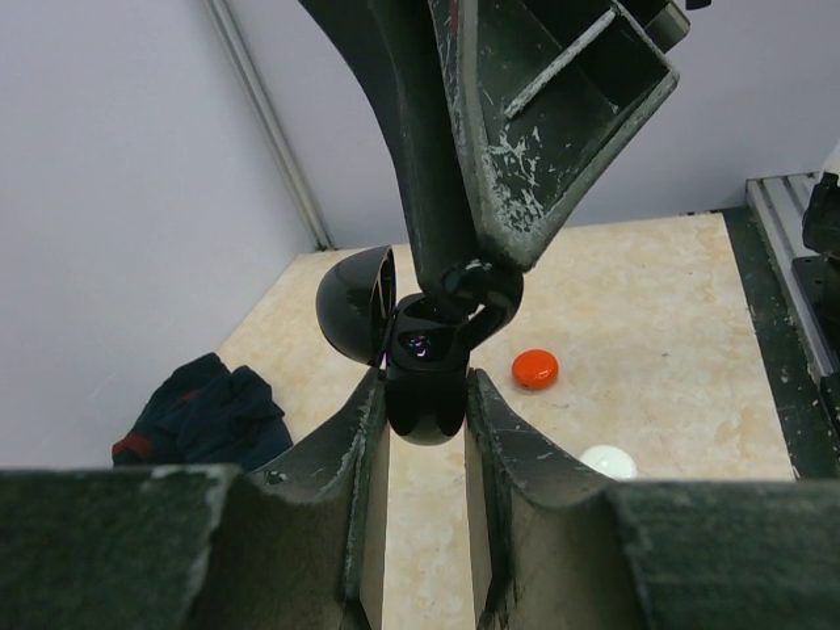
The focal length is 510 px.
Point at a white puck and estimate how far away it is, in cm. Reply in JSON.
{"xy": [607, 460], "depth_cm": 42.4}
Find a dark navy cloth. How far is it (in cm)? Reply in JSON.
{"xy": [204, 414], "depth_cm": 55.7}
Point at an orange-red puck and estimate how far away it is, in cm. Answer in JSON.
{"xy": [534, 369], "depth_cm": 53.5}
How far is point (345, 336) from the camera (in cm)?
12.2
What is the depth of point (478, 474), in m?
0.108
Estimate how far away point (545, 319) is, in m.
0.622
